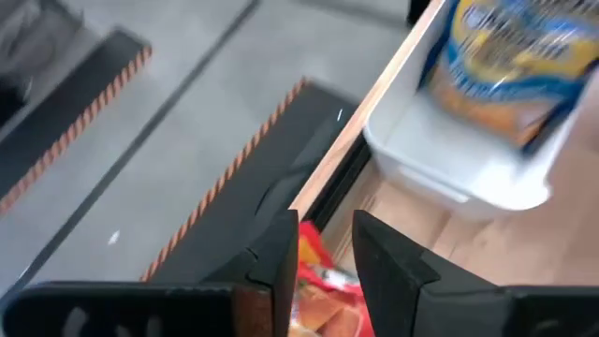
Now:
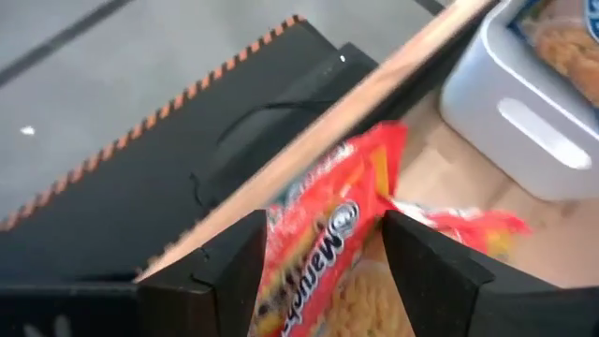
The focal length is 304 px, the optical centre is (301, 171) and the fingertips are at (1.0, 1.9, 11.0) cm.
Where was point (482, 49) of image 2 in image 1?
[368, 141]
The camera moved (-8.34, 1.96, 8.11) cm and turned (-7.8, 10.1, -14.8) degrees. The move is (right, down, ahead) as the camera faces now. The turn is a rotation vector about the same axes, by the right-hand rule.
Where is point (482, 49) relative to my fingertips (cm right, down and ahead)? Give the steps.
Same point in image 1: (368, 141)
Lens distortion: small
Corrected for the turn = (368, 141) rotated by (7.8, -10.1, 14.8) degrees = (325, 111)
Shift in x = 325 - 482 = -157 px
Pixels from centre = 325 - 301 = 24 px
Depth = (focal length · move right - pixels from centre · move ahead) / shift = (304 · (-8.34) - 24 · 8.11) / (-157) = (-2535.36 - 194.64) / (-157) = -2730 / (-157) = 17.4 cm
Right of the camera ≈ 10.5 cm
Down from the camera ≈ -7.1 cm
From the fingertips = (right, down, depth) - fingertips = (10.5, -7.1, 17.4) - (1.0, 1.9, 11.0) = (9.5, -9.0, 6.4) cm
If I closed now, would that point be between the fingertips? no
